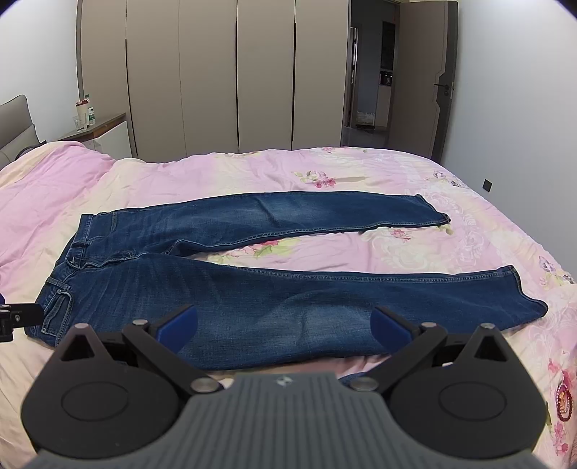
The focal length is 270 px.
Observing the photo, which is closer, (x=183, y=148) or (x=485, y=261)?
(x=485, y=261)

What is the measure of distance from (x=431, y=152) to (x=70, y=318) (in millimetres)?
2942

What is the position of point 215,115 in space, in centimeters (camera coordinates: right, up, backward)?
(-58.2, 101.8, -192.4)

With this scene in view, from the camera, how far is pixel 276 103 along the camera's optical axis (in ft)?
6.44

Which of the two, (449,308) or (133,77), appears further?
(133,77)

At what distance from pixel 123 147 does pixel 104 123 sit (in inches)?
12.72

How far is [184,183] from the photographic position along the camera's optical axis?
0.80 metres

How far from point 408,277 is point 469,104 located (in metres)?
2.35

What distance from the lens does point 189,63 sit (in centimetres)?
162.0

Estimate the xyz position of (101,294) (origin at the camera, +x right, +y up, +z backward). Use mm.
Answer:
(-340, -92, -398)

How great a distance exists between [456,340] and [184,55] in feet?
7.40

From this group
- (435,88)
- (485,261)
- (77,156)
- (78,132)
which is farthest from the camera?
(435,88)

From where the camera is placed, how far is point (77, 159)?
843mm

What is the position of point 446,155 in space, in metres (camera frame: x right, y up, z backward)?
(1.615, 0.907, -2.328)

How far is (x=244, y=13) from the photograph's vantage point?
4.785ft

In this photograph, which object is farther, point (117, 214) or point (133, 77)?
point (133, 77)

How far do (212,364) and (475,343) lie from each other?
0.34 meters

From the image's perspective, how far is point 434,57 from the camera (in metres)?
1.92

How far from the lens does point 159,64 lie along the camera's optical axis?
1.56 m

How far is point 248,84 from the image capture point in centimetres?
183.0

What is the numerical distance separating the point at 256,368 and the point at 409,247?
0.45 meters

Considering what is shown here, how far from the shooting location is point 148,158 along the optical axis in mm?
1987

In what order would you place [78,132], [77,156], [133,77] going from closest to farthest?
1. [77,156]
2. [78,132]
3. [133,77]
